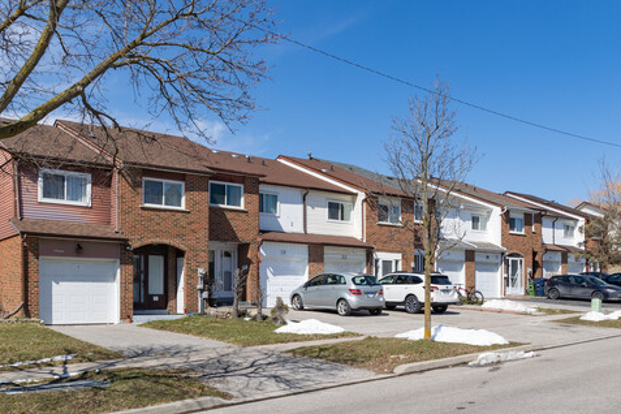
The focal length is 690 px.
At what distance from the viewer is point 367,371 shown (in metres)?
12.8

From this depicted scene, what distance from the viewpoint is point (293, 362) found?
1357cm

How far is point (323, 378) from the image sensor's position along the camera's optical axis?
39.4ft

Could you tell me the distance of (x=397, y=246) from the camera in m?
32.8

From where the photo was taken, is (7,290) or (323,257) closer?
(7,290)

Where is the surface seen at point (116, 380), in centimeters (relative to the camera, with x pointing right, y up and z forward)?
(-308, -276, 1080)

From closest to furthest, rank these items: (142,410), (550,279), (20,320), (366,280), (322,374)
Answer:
1. (142,410)
2. (322,374)
3. (20,320)
4. (366,280)
5. (550,279)

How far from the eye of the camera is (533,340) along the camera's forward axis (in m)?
17.8

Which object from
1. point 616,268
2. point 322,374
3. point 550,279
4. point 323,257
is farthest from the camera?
point 616,268

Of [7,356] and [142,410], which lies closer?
[142,410]

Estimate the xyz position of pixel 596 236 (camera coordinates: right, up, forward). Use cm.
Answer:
(1687, -173, 4036)

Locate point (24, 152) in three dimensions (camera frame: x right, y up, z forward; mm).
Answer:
(-4503, 848, 10792)

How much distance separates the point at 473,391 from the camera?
10.4 meters

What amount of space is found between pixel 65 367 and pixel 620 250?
101 feet

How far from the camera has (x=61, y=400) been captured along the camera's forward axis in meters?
9.00

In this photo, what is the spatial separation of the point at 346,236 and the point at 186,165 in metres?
10.1

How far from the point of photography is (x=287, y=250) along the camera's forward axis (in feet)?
93.3

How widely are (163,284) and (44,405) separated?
15.8 m

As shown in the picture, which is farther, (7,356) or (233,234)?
(233,234)

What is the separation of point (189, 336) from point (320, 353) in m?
4.42

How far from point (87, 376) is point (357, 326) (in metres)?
11.0

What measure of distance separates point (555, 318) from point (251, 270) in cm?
1150

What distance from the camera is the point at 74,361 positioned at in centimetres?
1321
